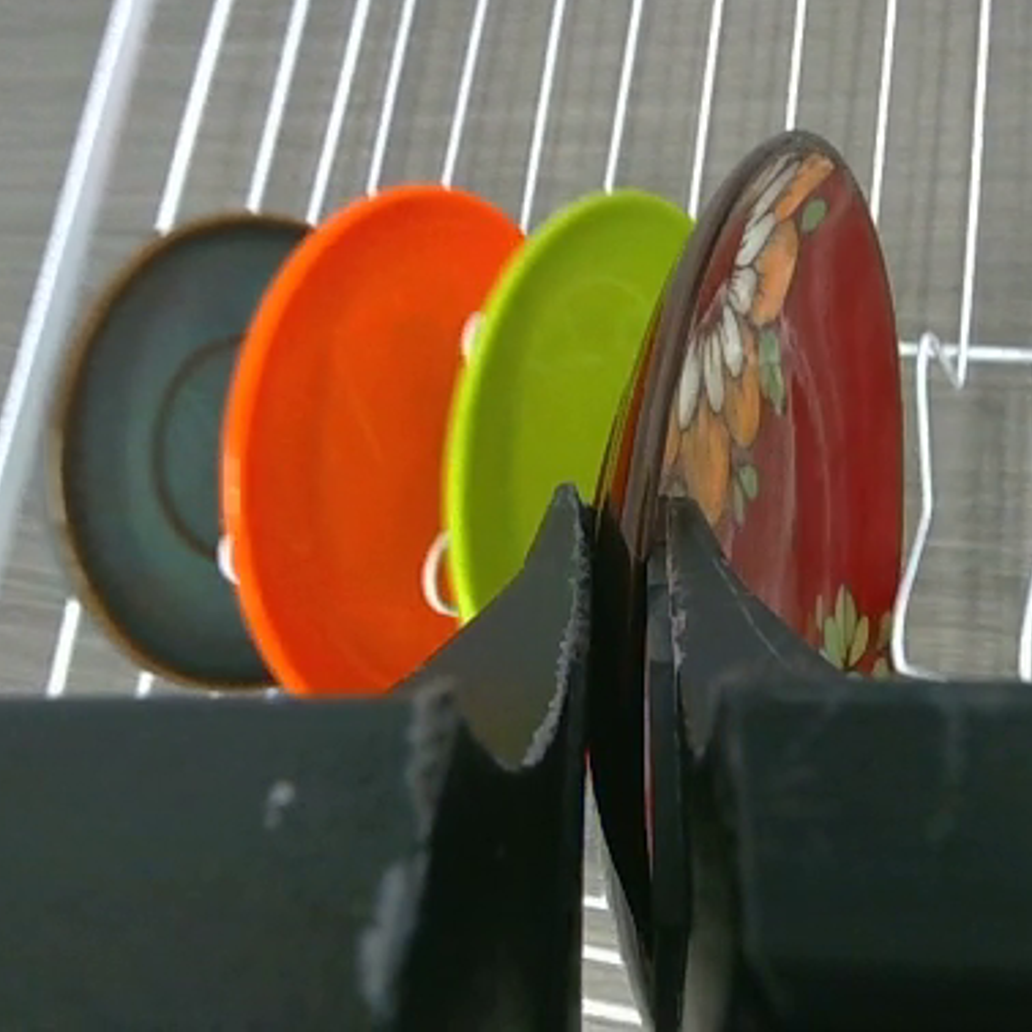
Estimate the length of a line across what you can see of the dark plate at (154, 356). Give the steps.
True span: about 11.7 cm
Edge pixels: (152, 668), (187, 228)
Span in pixels = sqrt((187 - 152)^2 + (668 - 228)^2) = 441 px
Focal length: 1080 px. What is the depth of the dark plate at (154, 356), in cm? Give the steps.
Distance from the camera = focal length * true span / span in pixels = 1080 * 11.7 / 441 = 28.7 cm
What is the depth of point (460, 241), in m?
0.300
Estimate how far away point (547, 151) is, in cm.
39.5
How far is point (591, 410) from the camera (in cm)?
25.8
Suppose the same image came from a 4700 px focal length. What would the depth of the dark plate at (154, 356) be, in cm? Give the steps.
Distance from the camera = focal length * true span / span in pixels = 4700 * 11.7 / 441 = 124.7 cm
